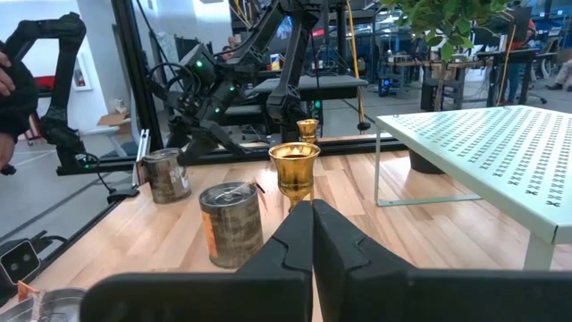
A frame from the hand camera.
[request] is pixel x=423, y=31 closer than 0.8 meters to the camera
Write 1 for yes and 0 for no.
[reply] 1
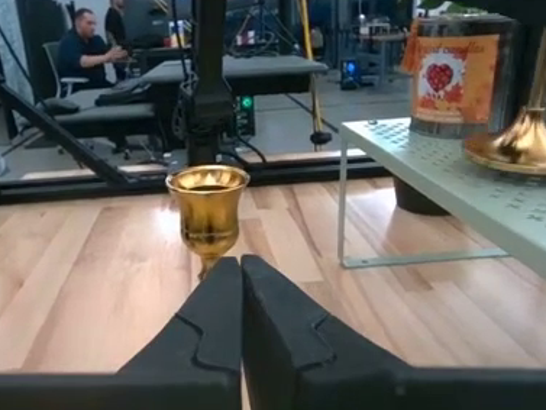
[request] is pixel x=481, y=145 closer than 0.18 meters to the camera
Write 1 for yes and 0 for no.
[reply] 0
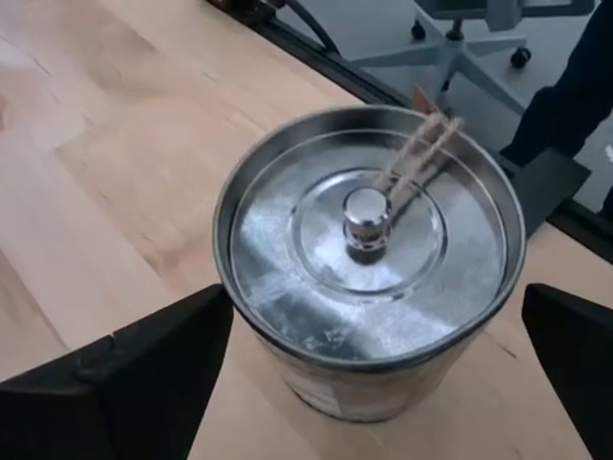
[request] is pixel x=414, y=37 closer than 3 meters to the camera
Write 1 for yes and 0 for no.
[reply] 1
